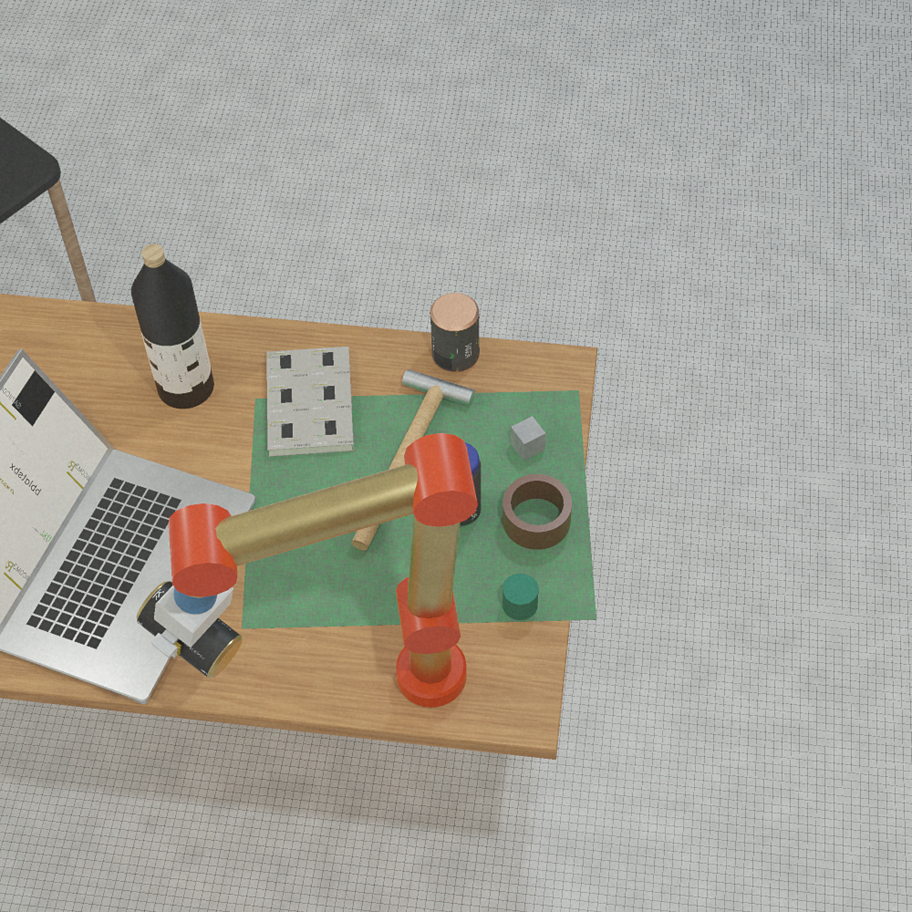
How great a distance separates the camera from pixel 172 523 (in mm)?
1896

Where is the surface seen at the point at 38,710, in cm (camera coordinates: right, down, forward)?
(-75.4, 46.1, 303.3)

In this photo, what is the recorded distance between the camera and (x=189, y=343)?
2.45 metres

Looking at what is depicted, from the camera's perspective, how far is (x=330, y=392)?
8.394ft

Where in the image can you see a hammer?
(419,424)

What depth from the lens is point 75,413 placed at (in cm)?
245.4

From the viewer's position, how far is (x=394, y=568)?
240.1 centimetres

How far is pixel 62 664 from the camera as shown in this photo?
2309 millimetres

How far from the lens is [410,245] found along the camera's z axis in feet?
11.98

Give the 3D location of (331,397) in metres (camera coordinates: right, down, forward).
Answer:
(-0.189, -0.090, 2.553)

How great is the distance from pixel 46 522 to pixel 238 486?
280mm

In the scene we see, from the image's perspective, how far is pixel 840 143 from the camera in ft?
12.48

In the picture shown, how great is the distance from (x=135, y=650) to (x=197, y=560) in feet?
1.70

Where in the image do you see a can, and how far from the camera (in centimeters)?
[455,332], 251.3 centimeters

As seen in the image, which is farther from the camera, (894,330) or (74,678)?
(894,330)

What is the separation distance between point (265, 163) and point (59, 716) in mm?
1398

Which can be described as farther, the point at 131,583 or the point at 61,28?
the point at 61,28

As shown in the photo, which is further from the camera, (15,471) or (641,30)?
(641,30)

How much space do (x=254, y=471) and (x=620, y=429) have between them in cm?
107.3
